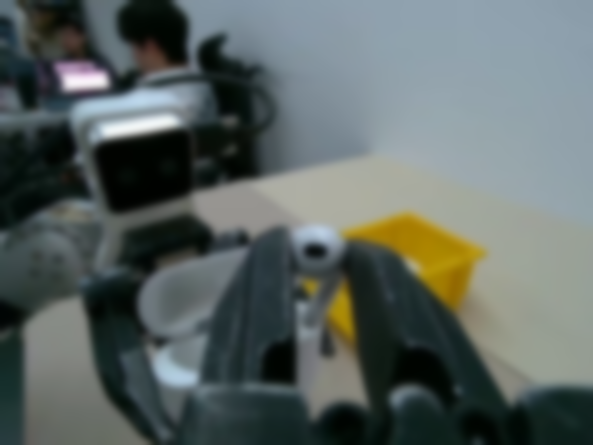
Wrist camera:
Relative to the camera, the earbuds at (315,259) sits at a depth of 9 cm.
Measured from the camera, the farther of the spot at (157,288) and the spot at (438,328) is the spot at (157,288).
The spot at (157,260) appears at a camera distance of 16 cm.
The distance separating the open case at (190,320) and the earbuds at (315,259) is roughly 7 cm.
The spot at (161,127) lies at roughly 15 cm from the camera.
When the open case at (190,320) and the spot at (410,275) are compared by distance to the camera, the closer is the spot at (410,275).
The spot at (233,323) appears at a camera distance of 6 cm.
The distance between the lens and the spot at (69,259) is 23 cm.
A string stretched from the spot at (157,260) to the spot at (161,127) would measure 6 cm.
